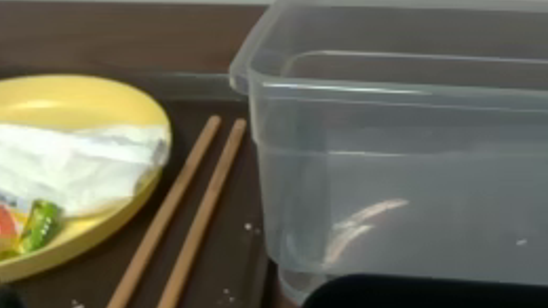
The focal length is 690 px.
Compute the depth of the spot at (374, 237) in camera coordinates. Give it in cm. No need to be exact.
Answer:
30 centimetres
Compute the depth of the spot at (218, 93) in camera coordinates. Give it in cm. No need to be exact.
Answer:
48 centimetres
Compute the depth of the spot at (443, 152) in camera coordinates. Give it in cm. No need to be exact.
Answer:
27 centimetres
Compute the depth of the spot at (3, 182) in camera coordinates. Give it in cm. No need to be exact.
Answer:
39 centimetres
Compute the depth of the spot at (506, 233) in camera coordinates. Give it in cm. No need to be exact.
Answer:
28 centimetres
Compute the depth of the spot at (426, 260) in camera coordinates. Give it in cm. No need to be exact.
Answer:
30 centimetres
